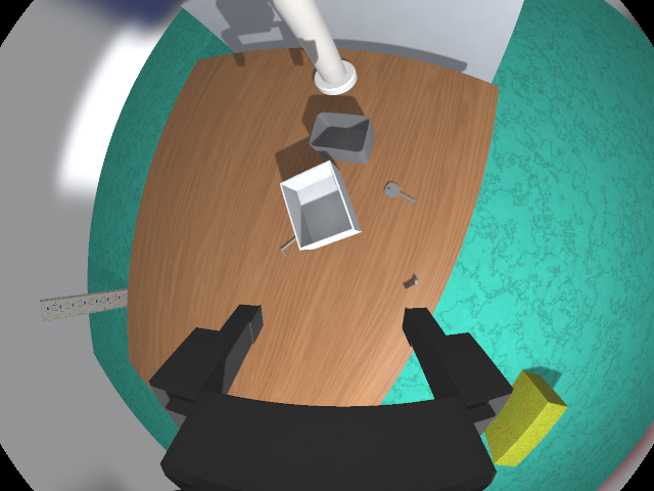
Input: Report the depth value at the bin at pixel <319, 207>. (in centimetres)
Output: Estimated at 43.2 cm.
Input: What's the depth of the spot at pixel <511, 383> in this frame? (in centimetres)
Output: 99.9 cm, roughly.
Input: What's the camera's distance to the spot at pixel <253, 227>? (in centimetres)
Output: The depth is 48.1 cm.
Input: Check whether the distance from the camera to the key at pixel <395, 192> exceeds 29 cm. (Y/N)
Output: Y
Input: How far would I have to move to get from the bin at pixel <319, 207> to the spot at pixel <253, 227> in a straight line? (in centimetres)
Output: Looks like 15.1 cm.
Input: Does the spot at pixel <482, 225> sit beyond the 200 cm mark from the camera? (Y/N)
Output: N
